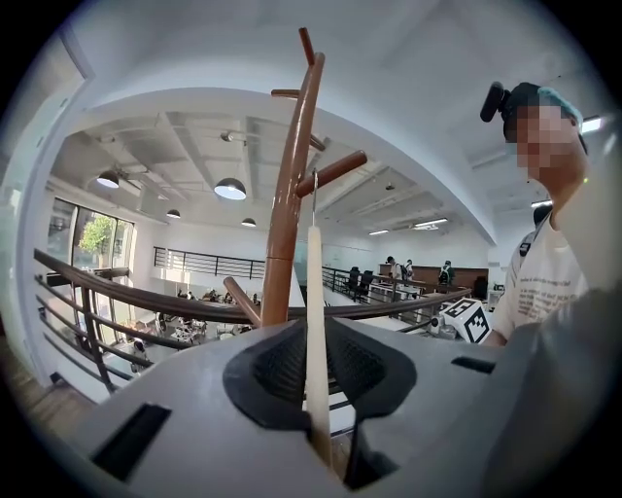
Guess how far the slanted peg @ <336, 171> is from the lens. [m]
About 0.15 meters
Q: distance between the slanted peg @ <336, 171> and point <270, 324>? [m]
About 0.18 meters
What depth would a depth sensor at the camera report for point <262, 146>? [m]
About 2.77 meters
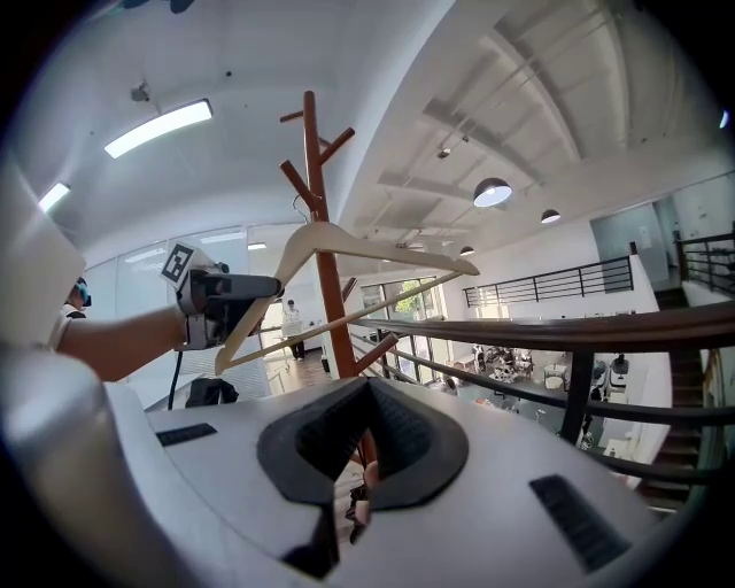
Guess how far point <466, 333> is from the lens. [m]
About 0.70 meters
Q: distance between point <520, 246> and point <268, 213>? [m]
About 5.98 meters
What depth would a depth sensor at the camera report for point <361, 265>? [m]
About 4.98 meters
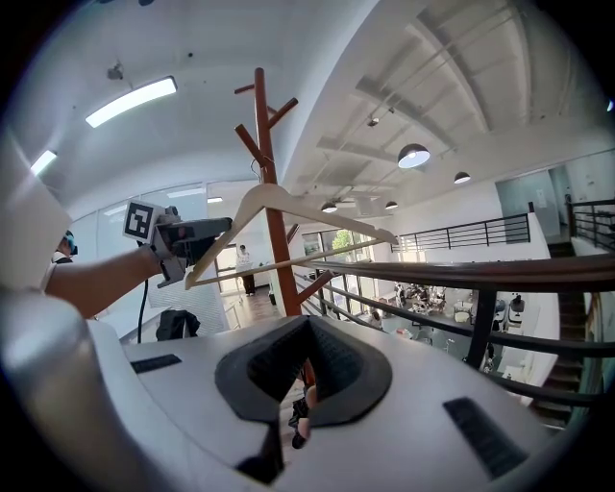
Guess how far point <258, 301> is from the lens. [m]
About 3.59 meters
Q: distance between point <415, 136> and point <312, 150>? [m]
About 3.48 meters
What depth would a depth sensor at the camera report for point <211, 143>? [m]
About 1.77 meters
